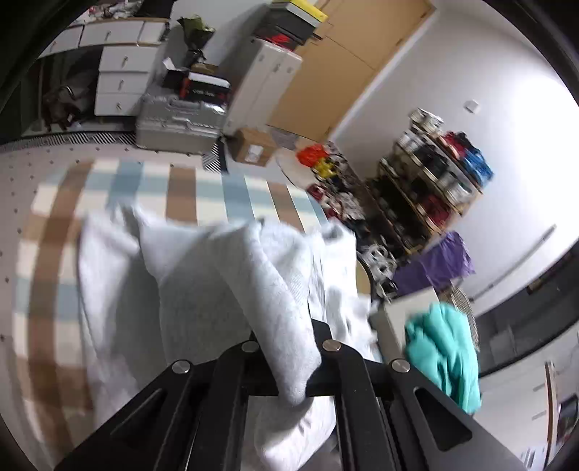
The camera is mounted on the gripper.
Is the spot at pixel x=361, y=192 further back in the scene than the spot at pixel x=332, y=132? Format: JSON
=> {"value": false}
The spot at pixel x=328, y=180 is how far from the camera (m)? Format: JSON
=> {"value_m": 1.47}
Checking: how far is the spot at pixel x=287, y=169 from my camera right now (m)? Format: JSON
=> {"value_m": 1.37}
